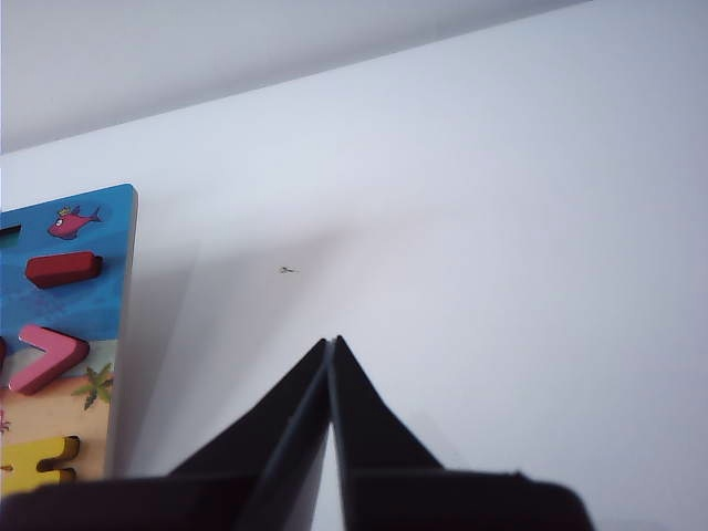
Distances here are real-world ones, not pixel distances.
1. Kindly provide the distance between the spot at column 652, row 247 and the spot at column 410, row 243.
Measured in 3D, the distance from the spot at column 652, row 247 to the spot at column 410, row 243 is 12.3 cm.
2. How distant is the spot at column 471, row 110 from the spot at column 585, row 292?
The 3D distance between the spot at column 585, row 292 and the spot at column 471, row 110 comes to 19.9 cm.
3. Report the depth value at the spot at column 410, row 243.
Judging by eye, the spot at column 410, row 243 is 29.3 cm from the camera.
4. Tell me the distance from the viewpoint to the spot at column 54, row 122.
The spot at column 54, row 122 is at a depth of 54.1 cm.
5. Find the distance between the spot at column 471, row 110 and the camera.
In camera coordinates, the spot at column 471, row 110 has a depth of 38.8 cm.
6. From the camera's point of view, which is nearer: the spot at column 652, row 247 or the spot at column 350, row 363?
Between the spot at column 652, row 247 and the spot at column 350, row 363, the lens is nearest to the spot at column 350, row 363.
